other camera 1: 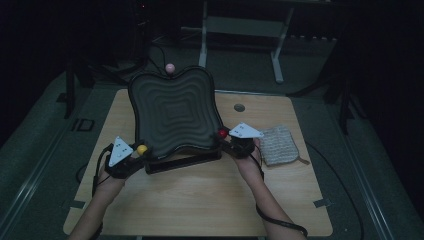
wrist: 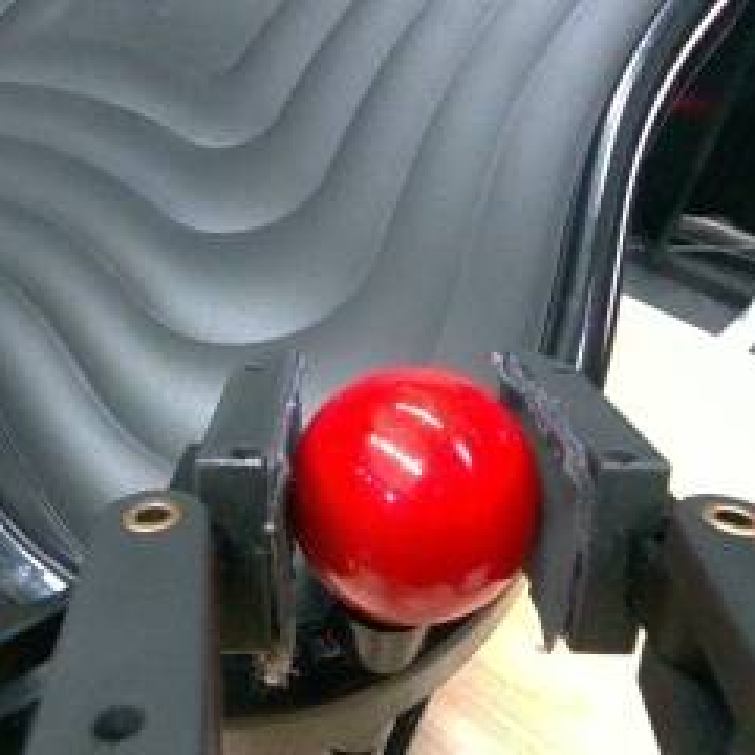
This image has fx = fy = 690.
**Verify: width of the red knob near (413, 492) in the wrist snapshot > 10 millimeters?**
Yes.

